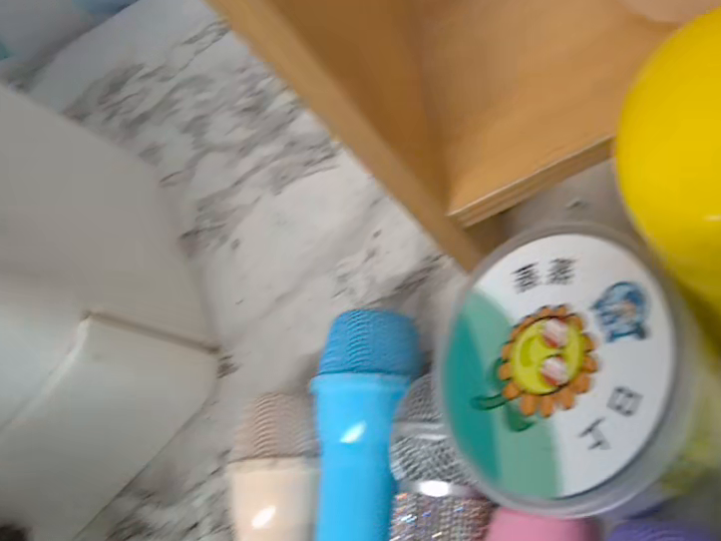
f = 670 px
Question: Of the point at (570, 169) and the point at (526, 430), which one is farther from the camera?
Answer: the point at (570, 169)

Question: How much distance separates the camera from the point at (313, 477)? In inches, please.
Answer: 12.1 inches

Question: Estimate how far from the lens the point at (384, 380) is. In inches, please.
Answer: 11.5 inches

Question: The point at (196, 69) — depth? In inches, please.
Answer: 21.6 inches

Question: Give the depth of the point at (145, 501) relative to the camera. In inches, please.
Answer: 16.8 inches

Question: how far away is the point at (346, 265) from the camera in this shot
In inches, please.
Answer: 15.3 inches

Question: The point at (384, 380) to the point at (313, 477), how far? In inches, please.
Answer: 2.1 inches

